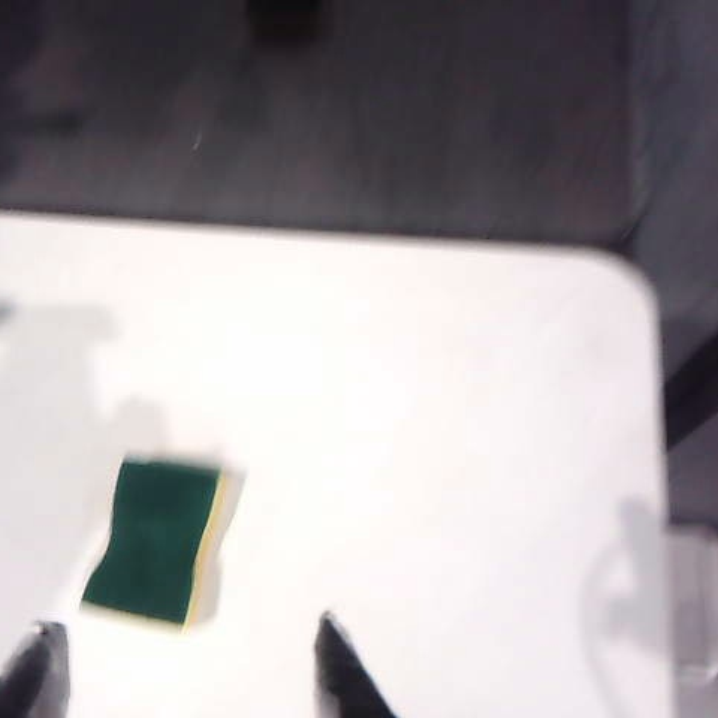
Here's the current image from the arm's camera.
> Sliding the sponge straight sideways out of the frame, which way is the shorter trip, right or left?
left
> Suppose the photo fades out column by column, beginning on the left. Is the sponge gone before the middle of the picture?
yes
